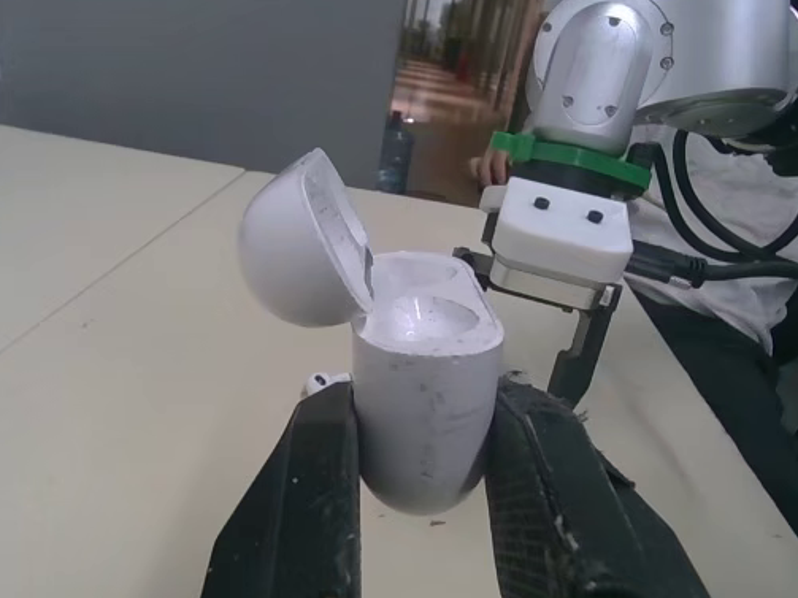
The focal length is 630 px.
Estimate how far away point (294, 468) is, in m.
0.071
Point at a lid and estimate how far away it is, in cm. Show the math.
Location: (303, 245)
Opposite edges: (271, 182), (337, 324)
Size in pixels = sqrt((337 - 271)^2 + (324 - 182)^2) = 157 px
Physical size: about 2.1 cm
Distance from the camera = focal length * physical size / size in pixels = 630 * 2.1 / 157 = 8.4 cm
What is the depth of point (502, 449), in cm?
7.9
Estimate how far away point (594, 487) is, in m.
0.066
